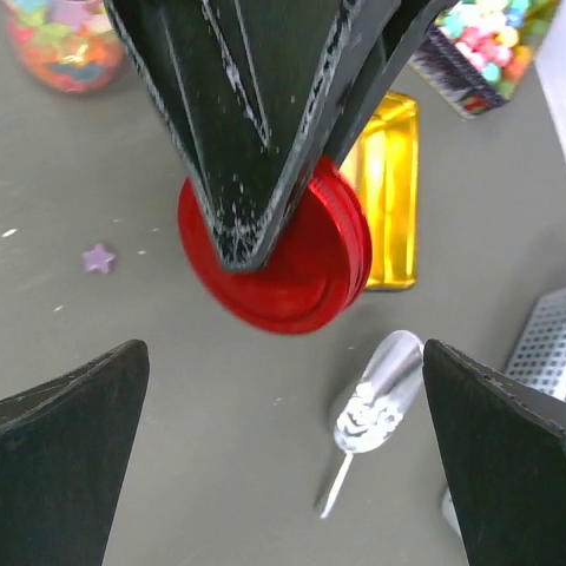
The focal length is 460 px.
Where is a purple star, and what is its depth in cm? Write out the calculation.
Location: (97, 260)
Edge pixels: (83, 258), (114, 258)
Apparent span = 114 - 83 = 31 px
True span ≈ 2.2 cm
Distance from the camera = focal length * true span / apparent span = 460 * 2.2 / 31 = 32.6 cm
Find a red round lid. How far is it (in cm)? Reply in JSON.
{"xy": [314, 276], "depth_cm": 13.2}
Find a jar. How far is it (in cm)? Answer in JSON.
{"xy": [65, 41], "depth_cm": 27.7}
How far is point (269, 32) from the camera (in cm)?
10.1
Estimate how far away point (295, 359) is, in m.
0.412
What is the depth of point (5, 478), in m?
0.074
